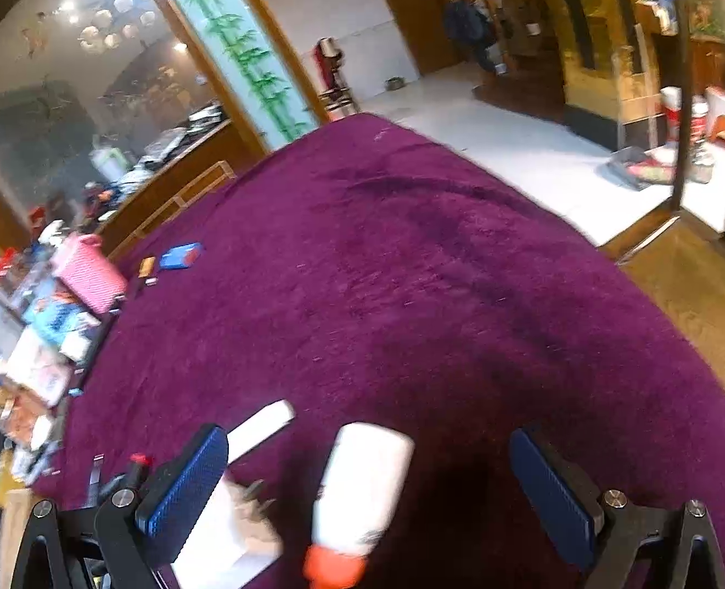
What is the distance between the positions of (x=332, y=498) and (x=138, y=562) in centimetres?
7.6

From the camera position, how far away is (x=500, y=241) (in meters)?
0.178

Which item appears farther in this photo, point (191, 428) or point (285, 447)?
point (191, 428)

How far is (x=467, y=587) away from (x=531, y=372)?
0.089 metres

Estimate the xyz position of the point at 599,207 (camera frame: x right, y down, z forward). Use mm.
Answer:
(1012, -404, 1159)

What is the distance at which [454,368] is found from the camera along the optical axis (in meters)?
0.146

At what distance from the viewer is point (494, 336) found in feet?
0.478

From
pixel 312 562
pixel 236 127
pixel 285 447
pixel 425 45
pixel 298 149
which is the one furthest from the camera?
pixel 425 45

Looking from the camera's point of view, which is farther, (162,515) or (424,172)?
(424,172)

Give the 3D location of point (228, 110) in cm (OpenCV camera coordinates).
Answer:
(-44.6, -62.9, 94.9)

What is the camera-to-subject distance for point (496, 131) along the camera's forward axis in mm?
1961

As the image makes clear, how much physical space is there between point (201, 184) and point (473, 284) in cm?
113.8

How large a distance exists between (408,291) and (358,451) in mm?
104

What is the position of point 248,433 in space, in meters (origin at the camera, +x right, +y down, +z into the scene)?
(-0.060, 0.071, 0.159)

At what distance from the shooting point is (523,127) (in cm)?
187.6

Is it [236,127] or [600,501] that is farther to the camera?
[236,127]

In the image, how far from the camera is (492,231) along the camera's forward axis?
0.611 ft

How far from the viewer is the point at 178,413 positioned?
20.8cm

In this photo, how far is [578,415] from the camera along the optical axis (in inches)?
4.04

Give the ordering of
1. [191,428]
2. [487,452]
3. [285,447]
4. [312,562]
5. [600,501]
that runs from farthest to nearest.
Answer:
[191,428] > [285,447] > [487,452] > [312,562] > [600,501]

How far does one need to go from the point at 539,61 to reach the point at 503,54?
41.3 cm

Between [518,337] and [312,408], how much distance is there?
0.107 m

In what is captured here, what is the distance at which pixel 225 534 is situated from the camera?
0.107 m
